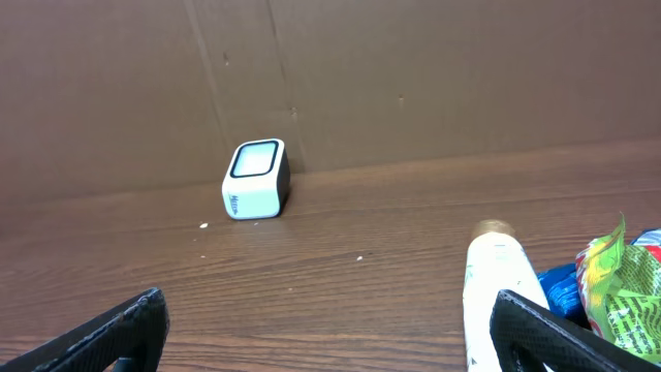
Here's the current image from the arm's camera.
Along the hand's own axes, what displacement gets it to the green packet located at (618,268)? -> 19.6 cm to the right, then 7.4 cm down, then 11.1 cm forward
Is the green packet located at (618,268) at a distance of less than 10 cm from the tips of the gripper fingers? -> no
